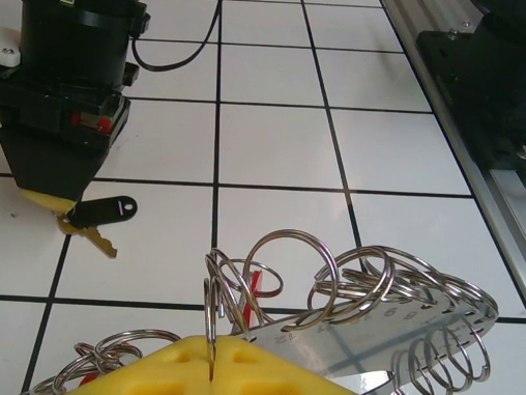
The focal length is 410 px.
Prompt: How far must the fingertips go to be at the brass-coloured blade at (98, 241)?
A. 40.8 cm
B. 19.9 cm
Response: B

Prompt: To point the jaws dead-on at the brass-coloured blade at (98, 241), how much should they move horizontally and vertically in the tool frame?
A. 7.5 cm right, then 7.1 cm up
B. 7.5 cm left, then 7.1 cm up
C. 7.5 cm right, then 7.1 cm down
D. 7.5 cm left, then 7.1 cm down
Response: D

